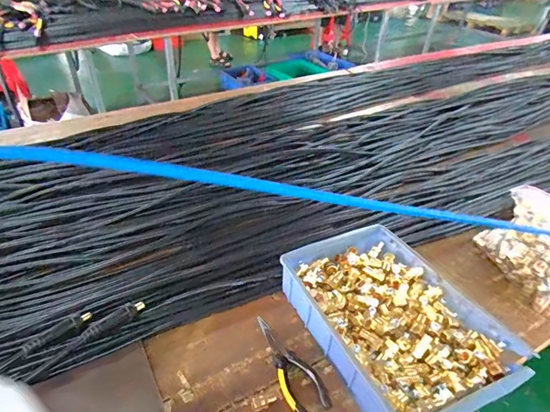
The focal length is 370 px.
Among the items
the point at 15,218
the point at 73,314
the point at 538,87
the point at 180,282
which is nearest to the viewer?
the point at 73,314

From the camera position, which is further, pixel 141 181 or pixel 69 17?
pixel 69 17

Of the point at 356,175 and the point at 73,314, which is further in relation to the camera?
the point at 356,175

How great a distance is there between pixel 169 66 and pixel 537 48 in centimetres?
180.9

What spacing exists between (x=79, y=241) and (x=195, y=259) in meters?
0.227

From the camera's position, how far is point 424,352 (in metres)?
0.492

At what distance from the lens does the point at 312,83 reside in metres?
1.411

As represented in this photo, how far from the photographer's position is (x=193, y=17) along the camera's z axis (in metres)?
2.083

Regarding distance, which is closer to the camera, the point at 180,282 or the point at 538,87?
the point at 180,282

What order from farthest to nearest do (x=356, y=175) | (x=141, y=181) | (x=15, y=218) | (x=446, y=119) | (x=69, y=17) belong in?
(x=69, y=17) → (x=446, y=119) → (x=356, y=175) → (x=141, y=181) → (x=15, y=218)

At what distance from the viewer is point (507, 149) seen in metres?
1.062

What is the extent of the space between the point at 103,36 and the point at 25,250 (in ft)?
4.890

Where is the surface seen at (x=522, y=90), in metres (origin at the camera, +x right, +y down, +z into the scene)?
(0.880, -0.412, 1.404)

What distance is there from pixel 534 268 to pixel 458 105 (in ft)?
2.514

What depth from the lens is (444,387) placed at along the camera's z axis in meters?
0.457

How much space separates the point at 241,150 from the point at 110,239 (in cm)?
42.1

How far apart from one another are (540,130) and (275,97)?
0.803 metres

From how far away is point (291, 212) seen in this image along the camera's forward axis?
77.6 cm

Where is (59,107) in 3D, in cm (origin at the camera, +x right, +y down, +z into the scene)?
(-123.0, -56.1, 209.7)

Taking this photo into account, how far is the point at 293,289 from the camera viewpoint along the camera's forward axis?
0.579 metres

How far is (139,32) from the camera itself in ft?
6.195

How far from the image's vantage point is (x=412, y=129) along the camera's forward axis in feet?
3.576

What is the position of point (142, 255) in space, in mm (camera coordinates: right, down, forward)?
(-243, 91, 668)
